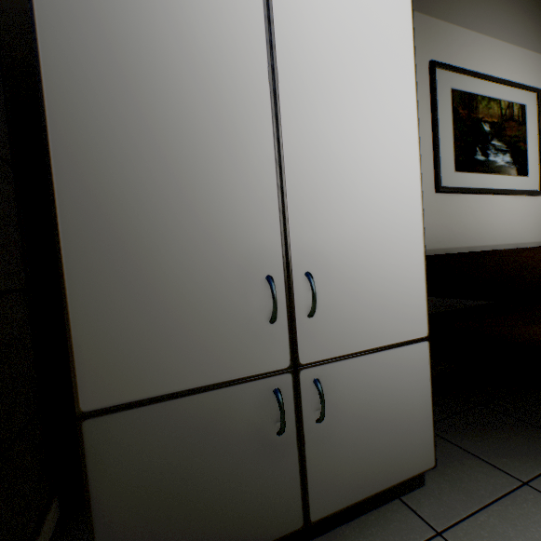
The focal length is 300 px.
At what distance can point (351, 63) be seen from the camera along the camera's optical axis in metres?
1.05

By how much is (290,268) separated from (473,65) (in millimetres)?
2504

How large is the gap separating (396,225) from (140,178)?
0.87m

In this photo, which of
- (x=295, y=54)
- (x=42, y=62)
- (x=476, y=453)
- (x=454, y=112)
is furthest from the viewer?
(x=454, y=112)

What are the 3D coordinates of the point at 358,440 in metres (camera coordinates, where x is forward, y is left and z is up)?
(1.03, -0.31, -0.61)

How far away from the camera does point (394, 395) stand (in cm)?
110

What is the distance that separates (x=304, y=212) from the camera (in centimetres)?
97

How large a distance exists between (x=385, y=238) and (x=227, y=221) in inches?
23.3

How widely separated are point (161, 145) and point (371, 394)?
3.44ft

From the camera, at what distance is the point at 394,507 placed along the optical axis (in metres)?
1.12

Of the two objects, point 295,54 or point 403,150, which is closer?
point 295,54

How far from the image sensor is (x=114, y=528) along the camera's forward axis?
747 millimetres

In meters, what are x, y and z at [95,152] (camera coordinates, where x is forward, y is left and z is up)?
(0.75, 0.43, 0.29)

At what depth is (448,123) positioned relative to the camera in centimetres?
216

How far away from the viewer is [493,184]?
235 centimetres

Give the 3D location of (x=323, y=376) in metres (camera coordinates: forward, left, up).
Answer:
(0.99, -0.18, -0.36)

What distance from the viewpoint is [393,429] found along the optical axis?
1095 millimetres

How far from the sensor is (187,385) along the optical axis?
0.82m

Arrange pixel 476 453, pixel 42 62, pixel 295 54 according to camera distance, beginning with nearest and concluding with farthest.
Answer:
pixel 42 62 → pixel 295 54 → pixel 476 453

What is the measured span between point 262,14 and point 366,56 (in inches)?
15.4

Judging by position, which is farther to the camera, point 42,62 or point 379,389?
point 379,389

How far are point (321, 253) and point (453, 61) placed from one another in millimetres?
2211

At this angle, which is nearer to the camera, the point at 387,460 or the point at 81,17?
the point at 81,17
